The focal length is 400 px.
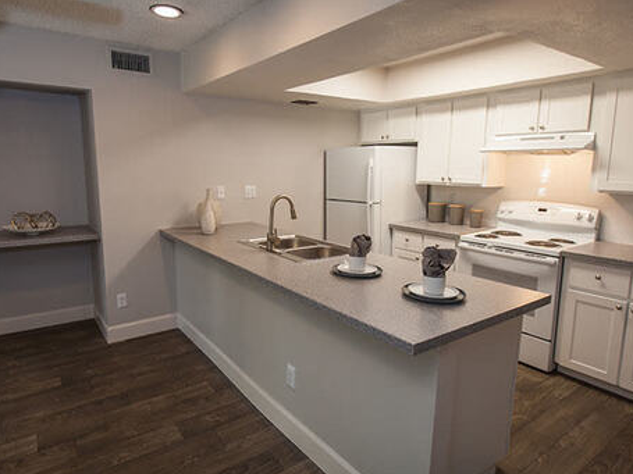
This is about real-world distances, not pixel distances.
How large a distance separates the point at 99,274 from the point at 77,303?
542mm

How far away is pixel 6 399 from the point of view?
2.42m

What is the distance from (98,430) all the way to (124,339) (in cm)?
119

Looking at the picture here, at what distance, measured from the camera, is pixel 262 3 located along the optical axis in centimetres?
218

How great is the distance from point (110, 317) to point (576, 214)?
373 centimetres

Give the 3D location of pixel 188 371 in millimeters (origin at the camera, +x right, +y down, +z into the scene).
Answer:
(-912, 951, 2817)

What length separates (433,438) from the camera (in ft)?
4.83

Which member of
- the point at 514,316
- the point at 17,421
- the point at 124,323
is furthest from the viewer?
the point at 124,323

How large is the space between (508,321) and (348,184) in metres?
2.46

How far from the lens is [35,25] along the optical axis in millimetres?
2538

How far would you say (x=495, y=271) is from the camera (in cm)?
311

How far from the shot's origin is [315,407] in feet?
6.57

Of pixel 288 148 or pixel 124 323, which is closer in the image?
pixel 124 323

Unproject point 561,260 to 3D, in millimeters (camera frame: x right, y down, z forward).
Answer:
(1627, 153, 2795)

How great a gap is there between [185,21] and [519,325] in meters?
2.55

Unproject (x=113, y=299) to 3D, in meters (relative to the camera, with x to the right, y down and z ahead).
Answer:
(-1.67, 0.51, 3.20)

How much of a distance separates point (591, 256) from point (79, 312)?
409cm

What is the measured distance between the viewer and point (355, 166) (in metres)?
3.91

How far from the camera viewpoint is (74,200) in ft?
11.3

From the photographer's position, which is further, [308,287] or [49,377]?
[49,377]

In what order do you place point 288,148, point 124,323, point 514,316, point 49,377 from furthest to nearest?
point 288,148 > point 124,323 > point 49,377 > point 514,316

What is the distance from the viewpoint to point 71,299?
358 cm

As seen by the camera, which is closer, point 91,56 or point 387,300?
point 387,300
